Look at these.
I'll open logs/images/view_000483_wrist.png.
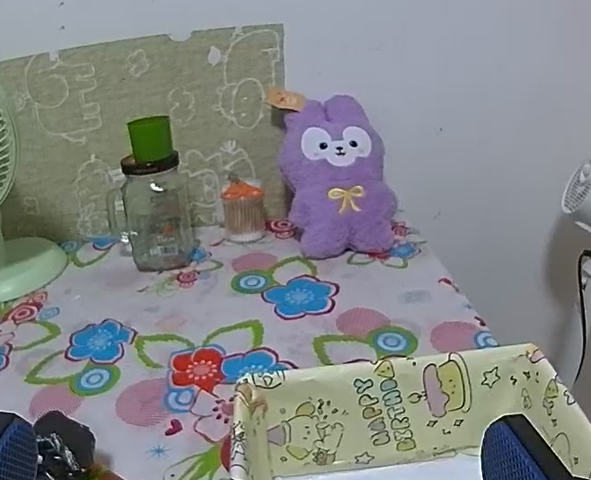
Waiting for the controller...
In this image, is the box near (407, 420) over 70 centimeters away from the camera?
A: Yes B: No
B
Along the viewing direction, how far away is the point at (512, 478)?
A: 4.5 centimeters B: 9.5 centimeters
B
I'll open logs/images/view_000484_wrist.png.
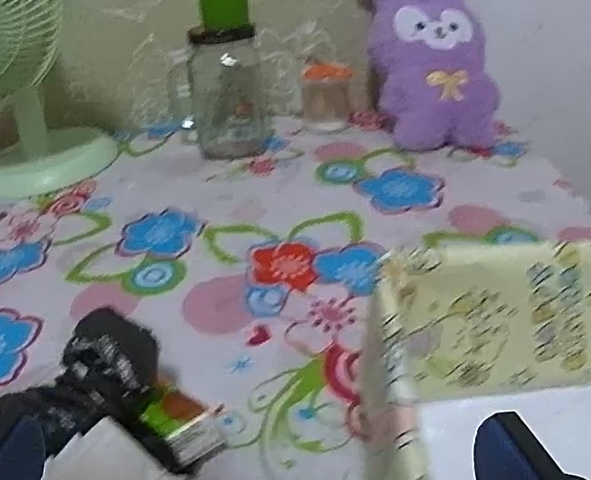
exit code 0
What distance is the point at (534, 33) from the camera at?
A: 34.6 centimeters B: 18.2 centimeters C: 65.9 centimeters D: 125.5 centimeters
C
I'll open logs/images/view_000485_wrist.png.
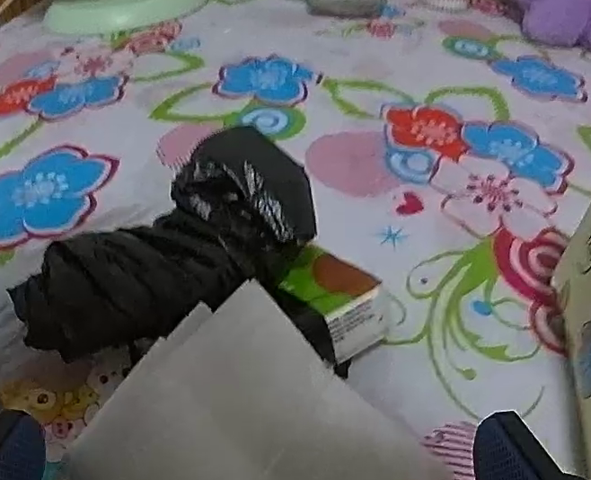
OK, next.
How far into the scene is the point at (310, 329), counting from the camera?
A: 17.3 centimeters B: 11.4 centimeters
A
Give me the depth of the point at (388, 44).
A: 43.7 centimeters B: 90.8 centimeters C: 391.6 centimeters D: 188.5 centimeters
A
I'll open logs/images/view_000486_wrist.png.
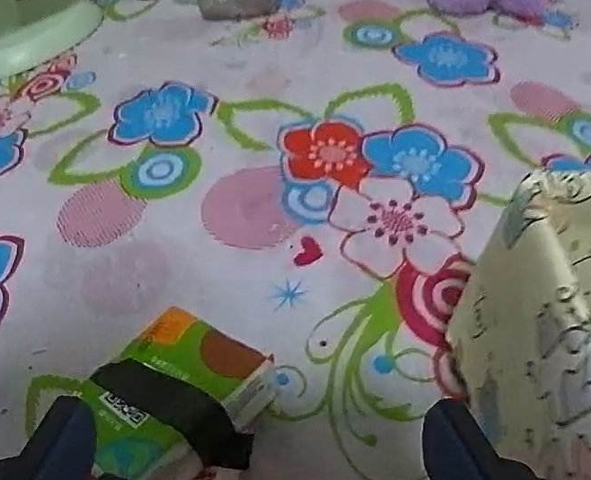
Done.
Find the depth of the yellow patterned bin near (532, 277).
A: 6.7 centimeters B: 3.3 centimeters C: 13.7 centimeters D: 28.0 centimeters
C
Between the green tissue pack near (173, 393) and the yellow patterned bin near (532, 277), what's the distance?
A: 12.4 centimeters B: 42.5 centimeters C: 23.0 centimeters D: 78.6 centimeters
A
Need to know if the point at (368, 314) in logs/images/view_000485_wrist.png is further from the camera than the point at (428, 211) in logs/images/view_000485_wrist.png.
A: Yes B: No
B
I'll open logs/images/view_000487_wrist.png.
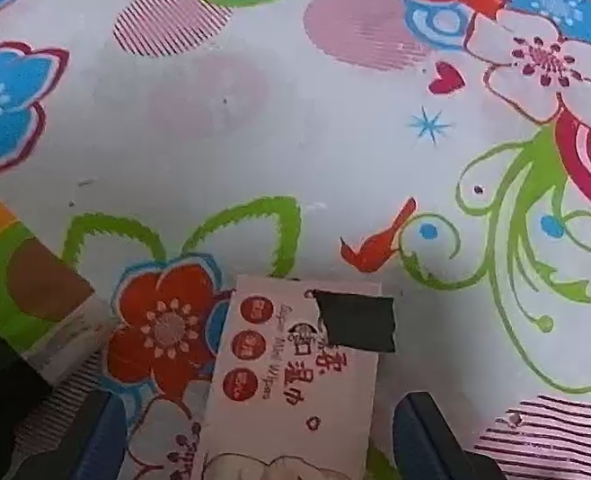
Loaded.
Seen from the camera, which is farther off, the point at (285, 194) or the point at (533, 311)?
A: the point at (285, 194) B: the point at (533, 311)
A
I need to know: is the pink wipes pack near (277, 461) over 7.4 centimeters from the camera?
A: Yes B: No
A
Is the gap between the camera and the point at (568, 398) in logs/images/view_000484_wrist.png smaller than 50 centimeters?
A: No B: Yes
B
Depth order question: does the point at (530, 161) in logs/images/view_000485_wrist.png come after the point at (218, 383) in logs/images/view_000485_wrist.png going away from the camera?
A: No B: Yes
B
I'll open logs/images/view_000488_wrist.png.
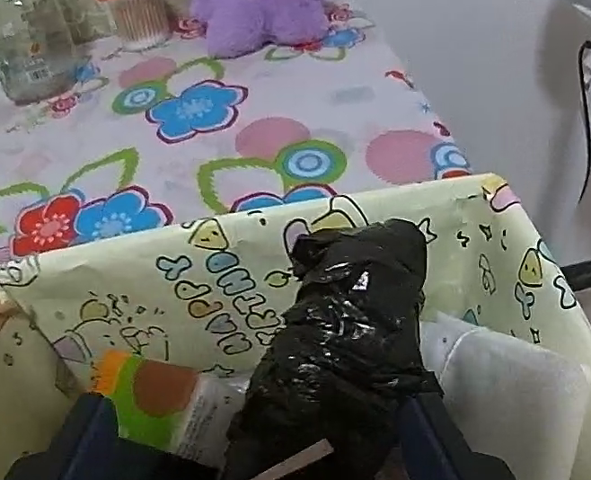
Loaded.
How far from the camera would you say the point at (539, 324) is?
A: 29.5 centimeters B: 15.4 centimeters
B
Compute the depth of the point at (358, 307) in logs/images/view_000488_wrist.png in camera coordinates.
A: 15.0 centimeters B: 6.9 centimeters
A
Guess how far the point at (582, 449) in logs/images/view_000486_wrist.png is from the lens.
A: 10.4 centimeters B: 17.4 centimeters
A
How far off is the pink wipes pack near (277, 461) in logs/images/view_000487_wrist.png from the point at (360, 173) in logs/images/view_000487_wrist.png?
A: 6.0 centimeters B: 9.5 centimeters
B
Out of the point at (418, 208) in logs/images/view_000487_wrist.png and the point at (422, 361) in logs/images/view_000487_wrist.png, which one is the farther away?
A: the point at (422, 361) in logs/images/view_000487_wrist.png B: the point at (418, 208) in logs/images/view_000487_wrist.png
B
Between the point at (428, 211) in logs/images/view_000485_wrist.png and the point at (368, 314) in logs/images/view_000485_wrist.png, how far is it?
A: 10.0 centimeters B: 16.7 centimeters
A
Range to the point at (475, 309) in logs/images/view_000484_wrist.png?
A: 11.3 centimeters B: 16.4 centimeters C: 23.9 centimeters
C
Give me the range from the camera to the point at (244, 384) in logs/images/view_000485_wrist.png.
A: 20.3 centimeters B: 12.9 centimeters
B
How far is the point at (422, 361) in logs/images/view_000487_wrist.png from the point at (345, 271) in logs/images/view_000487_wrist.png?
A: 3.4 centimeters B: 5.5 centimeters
A
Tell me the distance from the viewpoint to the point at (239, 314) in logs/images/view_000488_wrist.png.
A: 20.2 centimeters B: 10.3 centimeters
A
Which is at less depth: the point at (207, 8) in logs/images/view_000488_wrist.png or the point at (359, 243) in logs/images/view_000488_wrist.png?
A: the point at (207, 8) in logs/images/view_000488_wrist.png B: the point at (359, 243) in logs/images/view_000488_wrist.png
B
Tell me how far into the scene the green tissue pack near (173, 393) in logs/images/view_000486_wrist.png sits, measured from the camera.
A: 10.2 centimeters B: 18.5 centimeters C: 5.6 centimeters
B
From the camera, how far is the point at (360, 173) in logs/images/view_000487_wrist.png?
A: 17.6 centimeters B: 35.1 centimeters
A
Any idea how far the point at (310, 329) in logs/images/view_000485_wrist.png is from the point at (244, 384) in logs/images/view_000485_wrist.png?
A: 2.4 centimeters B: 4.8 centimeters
B
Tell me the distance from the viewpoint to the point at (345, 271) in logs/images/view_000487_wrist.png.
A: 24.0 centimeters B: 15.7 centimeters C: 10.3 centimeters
B
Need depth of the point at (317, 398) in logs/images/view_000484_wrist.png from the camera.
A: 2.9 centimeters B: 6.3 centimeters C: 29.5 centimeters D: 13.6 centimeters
C
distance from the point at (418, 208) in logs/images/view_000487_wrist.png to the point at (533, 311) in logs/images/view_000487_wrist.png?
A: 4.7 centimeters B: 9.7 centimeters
A
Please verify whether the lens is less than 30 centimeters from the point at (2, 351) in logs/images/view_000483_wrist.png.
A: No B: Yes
A
